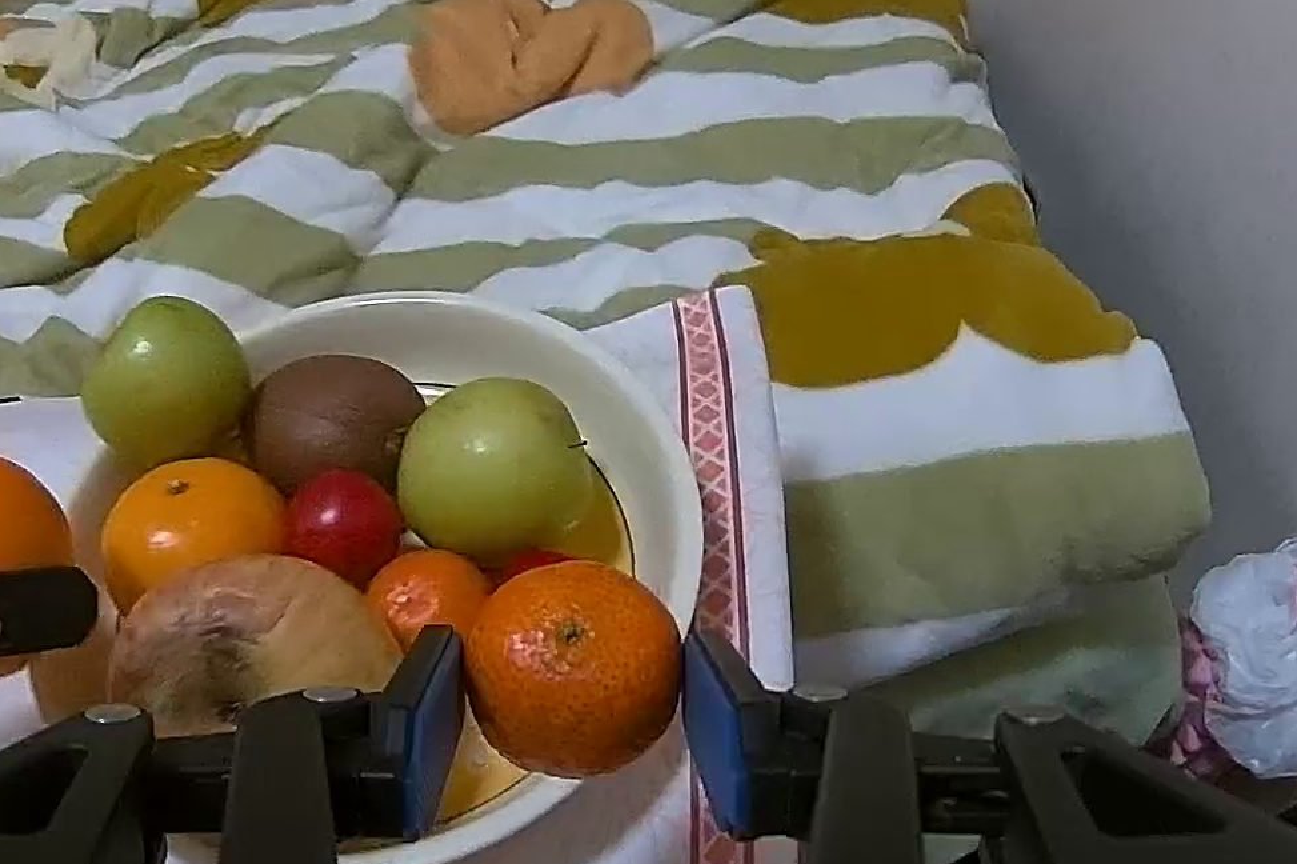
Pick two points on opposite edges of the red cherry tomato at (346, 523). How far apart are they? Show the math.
Actual span ≈ 3.4 cm
Edges: (291, 496), (400, 550)
Apparent span = √((400 − 291)² + (550 − 496)²) = 122 px
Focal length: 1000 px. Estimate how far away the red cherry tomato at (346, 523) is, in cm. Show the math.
Depth = focal length × actual span / apparent span = 1000 × 3.4 / 122 = 27.9 cm
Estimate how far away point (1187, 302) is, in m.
0.708
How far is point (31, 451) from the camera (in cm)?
35.3
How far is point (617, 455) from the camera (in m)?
0.301
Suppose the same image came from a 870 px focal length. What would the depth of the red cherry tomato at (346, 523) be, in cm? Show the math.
Depth = focal length × actual span / apparent span = 870 × 3.4 / 122 = 24.2 cm
